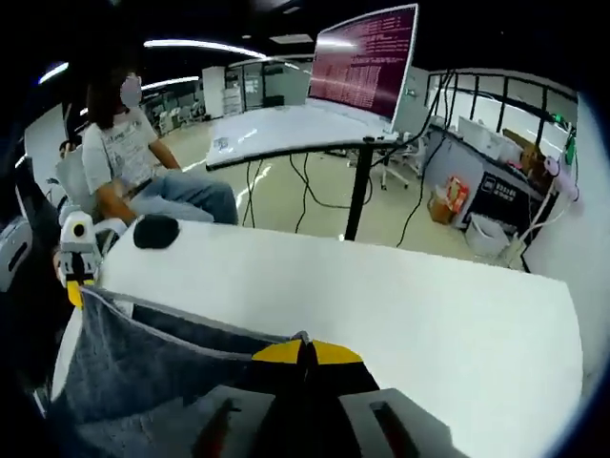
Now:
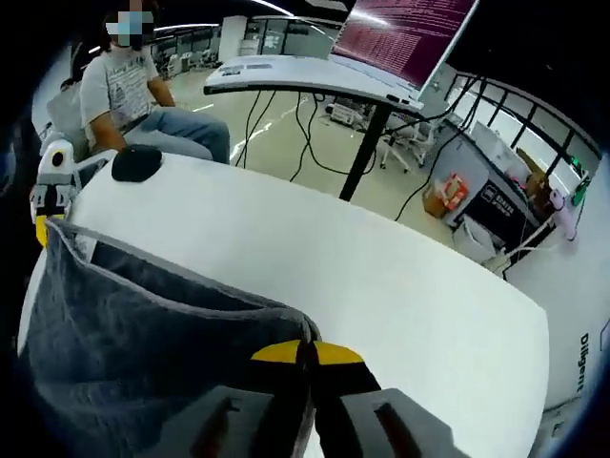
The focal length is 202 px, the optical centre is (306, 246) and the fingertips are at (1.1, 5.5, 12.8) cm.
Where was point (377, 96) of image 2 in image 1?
[355, 141]
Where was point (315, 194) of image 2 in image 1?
[318, 240]
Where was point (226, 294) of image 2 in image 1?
[254, 338]
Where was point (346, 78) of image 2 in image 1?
[325, 128]
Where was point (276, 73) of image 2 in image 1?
[265, 140]
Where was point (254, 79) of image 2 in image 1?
[247, 152]
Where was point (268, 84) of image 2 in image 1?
[260, 154]
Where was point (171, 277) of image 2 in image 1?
[209, 330]
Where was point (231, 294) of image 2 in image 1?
[257, 337]
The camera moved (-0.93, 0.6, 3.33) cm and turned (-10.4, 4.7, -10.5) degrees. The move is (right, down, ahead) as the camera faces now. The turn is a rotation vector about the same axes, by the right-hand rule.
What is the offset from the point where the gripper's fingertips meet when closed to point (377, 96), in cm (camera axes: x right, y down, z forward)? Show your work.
In image 1: (355, 141)
Lens distortion: too large to triangulate
Depth by eye: about 16.6 cm
Right of the camera: about 7.8 cm
Down from the camera: about -16.4 cm
From the fingertips = (right, down, depth) - fingertips = (7.8, -16.4, 16.6) - (1.1, 5.5, 12.8) = (6.7, -21.9, 3.8) cm
If I closed now, would that point be between the fingertips? no
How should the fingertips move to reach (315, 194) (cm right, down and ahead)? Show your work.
In image 1: (318, 240)
Lens distortion: too large to triangulate
Depth by eye: about 23.3 cm
Right of the camera = (x - centre x) * depth / focal length = (315 - 306) * 23.3 / 202 = 1.0 cm
Down from the camera = (y - centre y) * depth / focal length = (194 - 246) * 23.3 / 202 = -6.0 cm
From the fingertips = (right, down, depth) - fingertips = (1.0, -6.0, 23.3) - (1.1, 5.5, 12.8) = (-0.1, -11.5, 10.5) cm
If I closed now, would that point be between the fingertips? no
